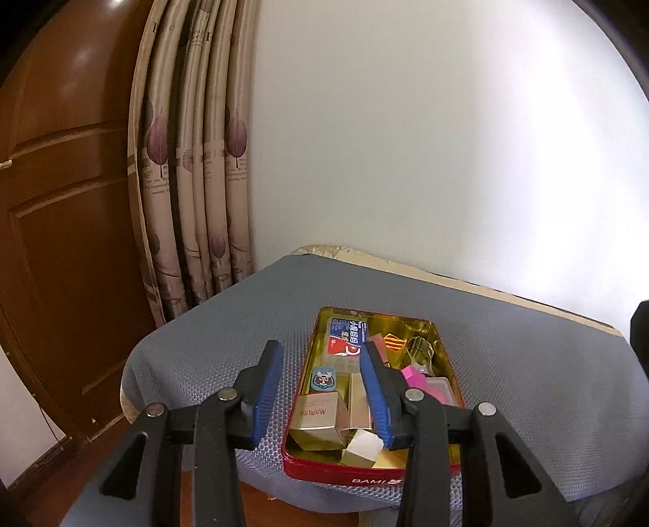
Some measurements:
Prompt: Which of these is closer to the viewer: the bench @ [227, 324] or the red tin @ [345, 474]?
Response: The red tin, by the look of it.

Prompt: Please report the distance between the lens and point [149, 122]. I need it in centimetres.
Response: Approximately 45.6 cm.

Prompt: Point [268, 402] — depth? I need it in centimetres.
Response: It's 8.4 cm away.

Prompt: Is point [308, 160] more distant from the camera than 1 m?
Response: No

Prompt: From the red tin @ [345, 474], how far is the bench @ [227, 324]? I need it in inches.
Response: Best guess: 12.6 in.

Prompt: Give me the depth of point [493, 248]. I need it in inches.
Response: The depth is 22.0 in.

